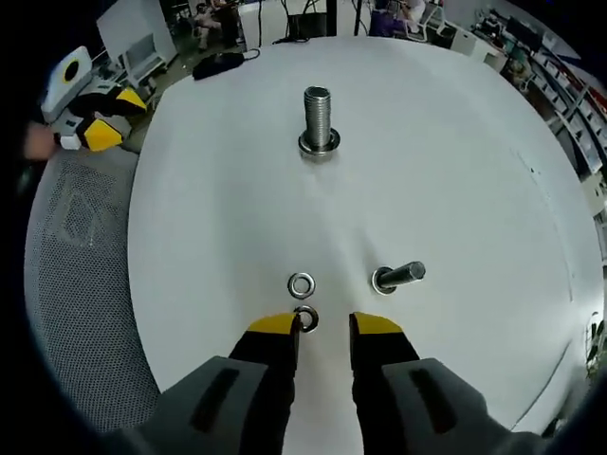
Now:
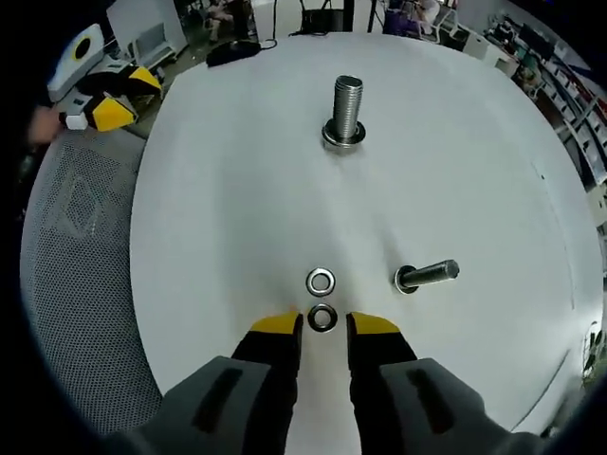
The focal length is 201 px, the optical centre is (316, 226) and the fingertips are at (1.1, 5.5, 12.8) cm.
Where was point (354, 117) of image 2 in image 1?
[326, 125]
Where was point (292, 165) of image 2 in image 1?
[271, 175]
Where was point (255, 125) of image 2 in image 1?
[237, 137]
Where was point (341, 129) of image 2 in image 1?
[316, 138]
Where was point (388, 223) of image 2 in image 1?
[366, 225]
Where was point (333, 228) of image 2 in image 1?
[312, 234]
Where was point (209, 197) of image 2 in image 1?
[198, 208]
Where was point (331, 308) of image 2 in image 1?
[313, 310]
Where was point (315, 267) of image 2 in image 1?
[296, 272]
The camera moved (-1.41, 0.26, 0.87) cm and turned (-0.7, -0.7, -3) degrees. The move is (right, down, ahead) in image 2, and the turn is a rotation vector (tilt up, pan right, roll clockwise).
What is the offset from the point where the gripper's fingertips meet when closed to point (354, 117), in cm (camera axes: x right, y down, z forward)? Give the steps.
Same point in image 1: (326, 125)
Lens distortion: too large to triangulate
Depth by eye ≈ 13.6 cm
Right of the camera ≈ 2.9 cm
Down from the camera ≈ -8.4 cm
From the fingertips = (right, down, depth) − fingertips = (2.9, -8.4, 13.6) − (1.1, 5.5, 12.8) = (1.8, -13.9, 0.8) cm
Would closing now pinch that exact spot? no
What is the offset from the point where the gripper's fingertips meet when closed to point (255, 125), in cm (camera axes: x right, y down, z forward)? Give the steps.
Same point in image 1: (237, 137)
Lens distortion: too large to triangulate
Depth by eye ≈ 18.5 cm
Right of the camera ≈ -6.4 cm
Down from the camera ≈ -10.6 cm
From the fingertips = (right, down, depth) − fingertips = (-6.4, -10.6, 18.5) − (1.1, 5.5, 12.8) = (-7.5, -16.1, 5.7) cm
Would closing now pinch that exact spot? no
